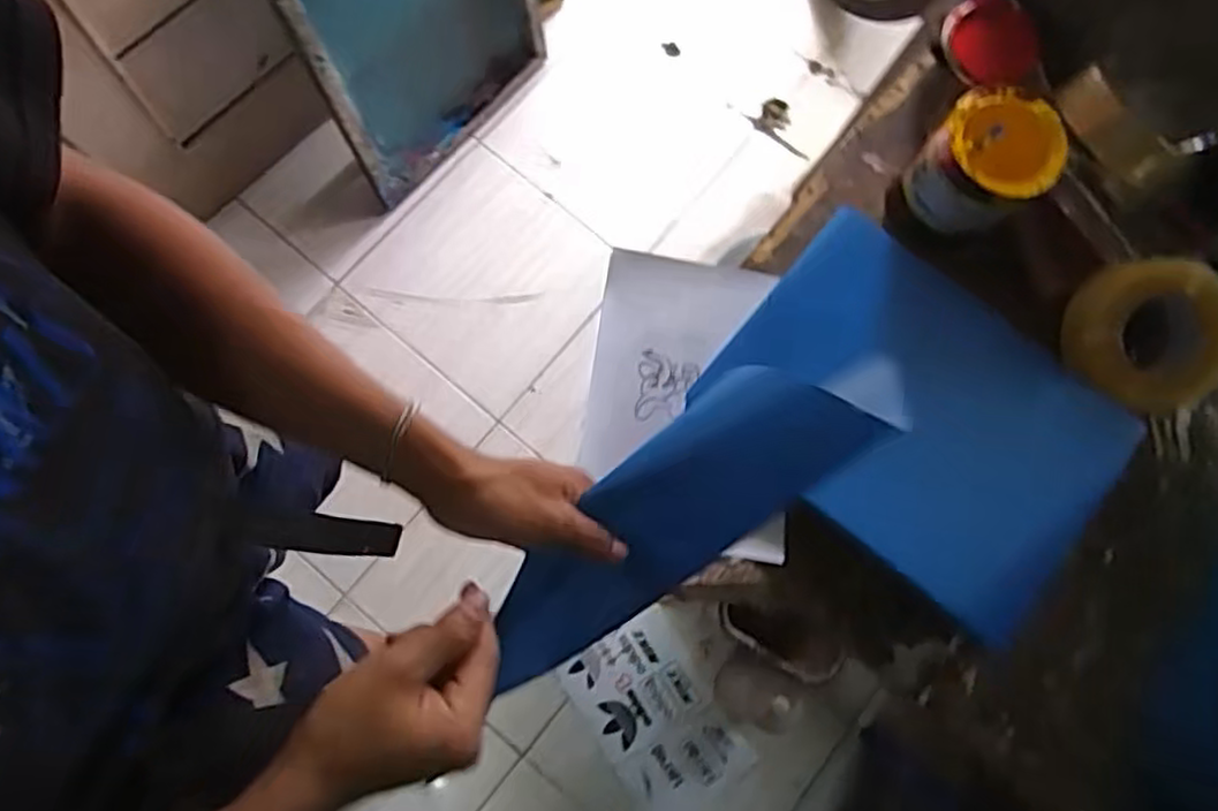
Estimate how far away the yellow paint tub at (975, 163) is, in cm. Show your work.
Edge pixels: (907, 170), (1065, 170)
Physical size ≈ 15.6 cm
Size in the image = 1065 - 907 = 158 px
Focal length ≈ 800 px
Distance = focal length * physical size / size in the image = 800 * 15.6 / 158 = 79.0 cm
